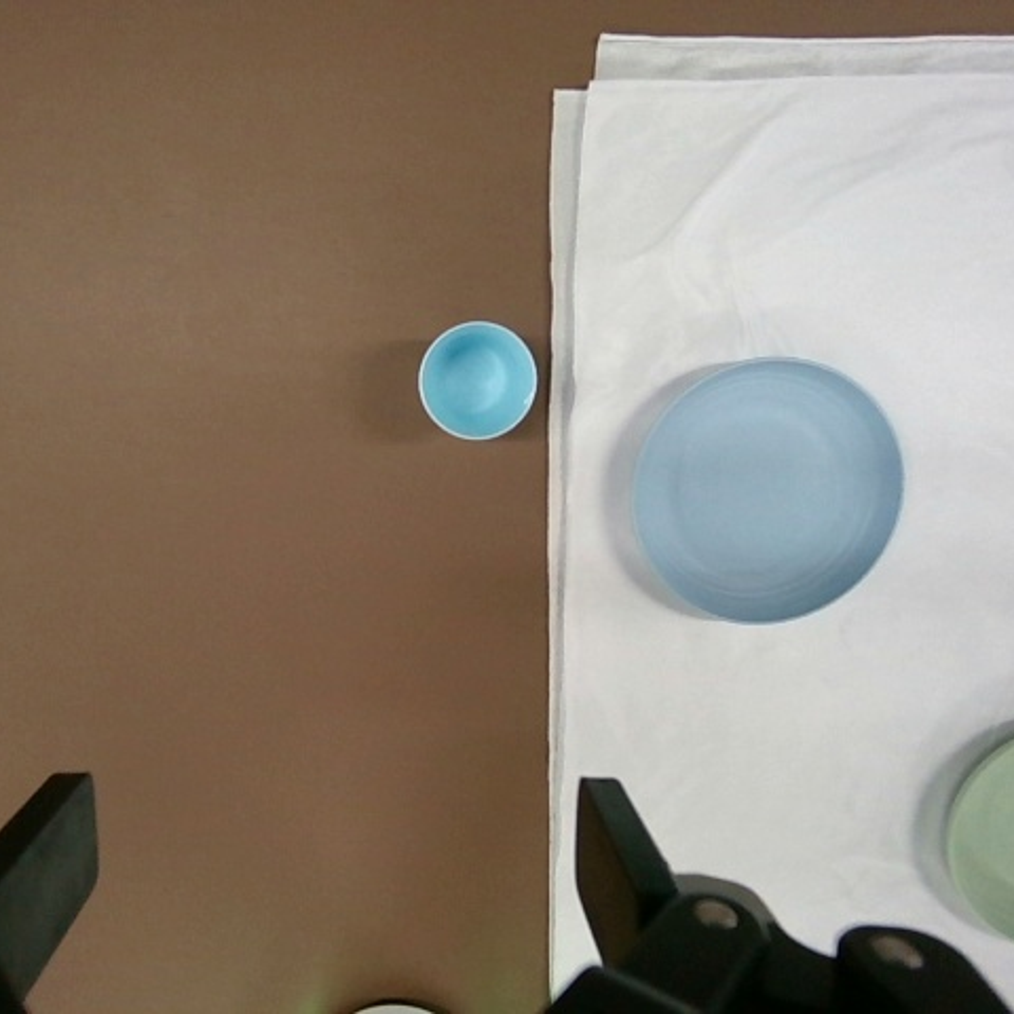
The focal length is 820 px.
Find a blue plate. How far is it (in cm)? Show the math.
Position in the image: (767, 474)
Edges: (670, 587), (864, 393)
Size in the image = √((864 - 670)² + (587 - 393)²) = 274 px
Physical size ≈ 20.1 cm
Depth = focal length × physical size / size in the image = 820 × 20.1 / 274 = 60.2 cm
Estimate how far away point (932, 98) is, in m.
0.567
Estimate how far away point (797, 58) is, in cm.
56.7
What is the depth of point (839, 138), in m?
0.573
